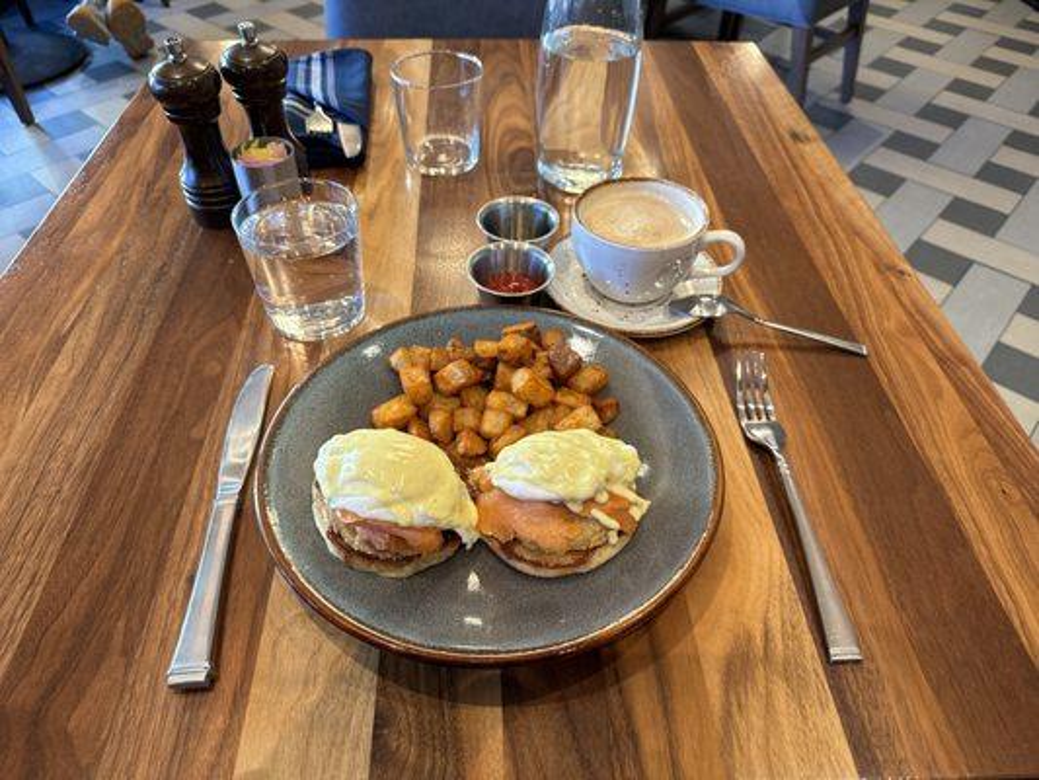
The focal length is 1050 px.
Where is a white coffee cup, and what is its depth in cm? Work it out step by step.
Location: (644, 238)
Edges: (572, 233), (743, 246)
Span in the image = sqrt((743 - 572)**2 + (246 - 233)**2) = 171 px
True span ~ 12.4 cm
Depth = focal length * true span / span in the image = 1050 * 12.4 / 171 = 76.1 cm
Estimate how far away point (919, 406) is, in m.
0.703
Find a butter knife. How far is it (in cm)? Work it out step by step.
Location: (217, 537)
Edges: (186, 685), (264, 365)
Span in the image = sqrt((264 - 186)**2 + (685 - 365)**2) = 329 px
True span ~ 18.9 cm
Depth = focal length * true span / span in the image = 1050 * 18.9 / 329 = 60.3 cm
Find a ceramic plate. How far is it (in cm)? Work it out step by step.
Location: (474, 576)
Edges: (260, 509), (720, 509)
Span in the image = 720 - 260 = 460 px
True span ~ 25.4 cm
Depth = focal length * true span / span in the image = 1050 * 25.4 / 460 = 58.0 cm
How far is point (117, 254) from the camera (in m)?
0.828
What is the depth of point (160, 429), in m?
0.683
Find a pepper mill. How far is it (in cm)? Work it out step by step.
Location: (197, 133)
Edges: (172, 36), (221, 227)
Span in the image = sqrt((221 - 172)**2 + (227 - 36)**2) = 197 px
True span ~ 15.4 cm
Depth = focal length * true span / span in the image = 1050 * 15.4 / 197 = 82.1 cm
